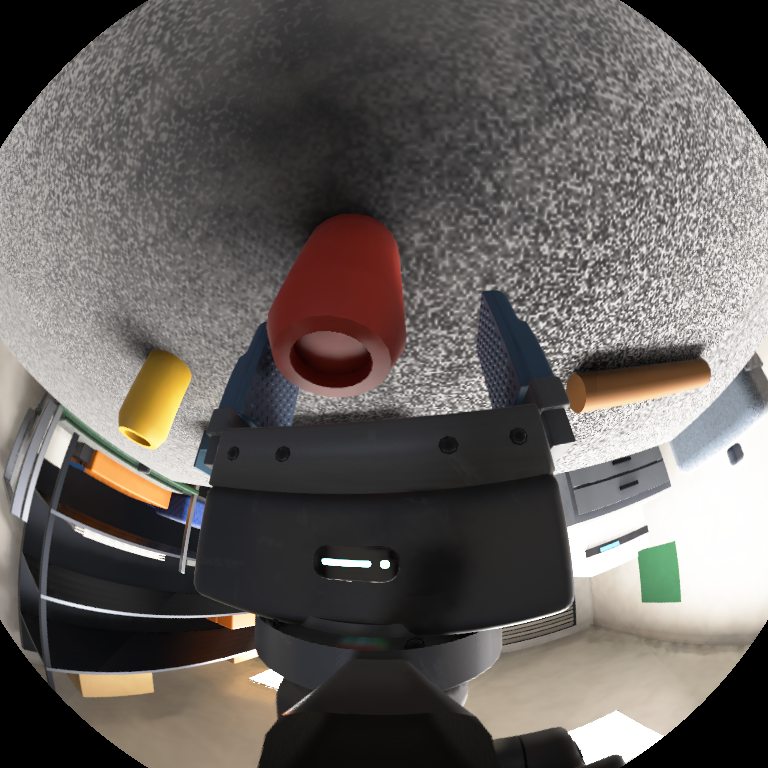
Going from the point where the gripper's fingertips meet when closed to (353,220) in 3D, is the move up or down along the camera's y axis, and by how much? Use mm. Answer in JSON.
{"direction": "up", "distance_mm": 57}

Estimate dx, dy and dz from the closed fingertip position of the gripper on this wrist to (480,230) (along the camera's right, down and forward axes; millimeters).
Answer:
(57, -63, 2)

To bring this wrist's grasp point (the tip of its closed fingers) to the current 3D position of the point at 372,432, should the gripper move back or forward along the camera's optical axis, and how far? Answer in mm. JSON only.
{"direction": "back", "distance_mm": 61}

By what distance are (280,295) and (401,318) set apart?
0.144ft

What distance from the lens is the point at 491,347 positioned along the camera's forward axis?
0.349 feet

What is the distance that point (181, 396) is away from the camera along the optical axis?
0.716 feet

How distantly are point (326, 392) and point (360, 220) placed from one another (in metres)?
0.088

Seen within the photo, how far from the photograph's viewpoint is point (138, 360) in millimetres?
213

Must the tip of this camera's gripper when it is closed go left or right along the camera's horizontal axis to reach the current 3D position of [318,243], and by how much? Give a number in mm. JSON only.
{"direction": "left", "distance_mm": 27}

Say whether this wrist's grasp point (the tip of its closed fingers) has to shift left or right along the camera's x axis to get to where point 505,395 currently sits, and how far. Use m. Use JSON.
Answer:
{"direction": "right", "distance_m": 0.046}

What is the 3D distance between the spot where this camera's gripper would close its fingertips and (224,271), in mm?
118

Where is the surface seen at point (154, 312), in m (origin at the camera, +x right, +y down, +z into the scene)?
(-0.195, -0.061, 0.167)

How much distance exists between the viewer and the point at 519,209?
0.386 feet

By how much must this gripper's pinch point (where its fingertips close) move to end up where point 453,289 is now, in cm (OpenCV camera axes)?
(4.7, -3.7, 3.7)

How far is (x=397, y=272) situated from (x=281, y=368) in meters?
0.065

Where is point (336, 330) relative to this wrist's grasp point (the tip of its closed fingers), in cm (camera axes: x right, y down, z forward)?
(-1.4, 0.8, -4.5)

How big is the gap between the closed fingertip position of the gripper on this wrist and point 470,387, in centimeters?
15.1

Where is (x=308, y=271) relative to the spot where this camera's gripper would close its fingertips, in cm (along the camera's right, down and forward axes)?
(-2.5, -1.5, -4.2)

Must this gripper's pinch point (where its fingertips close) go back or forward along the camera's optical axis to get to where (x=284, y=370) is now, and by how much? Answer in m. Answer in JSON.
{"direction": "back", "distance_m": 0.029}

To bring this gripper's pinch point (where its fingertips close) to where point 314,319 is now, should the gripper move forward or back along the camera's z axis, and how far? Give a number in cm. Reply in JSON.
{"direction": "back", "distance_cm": 4.9}
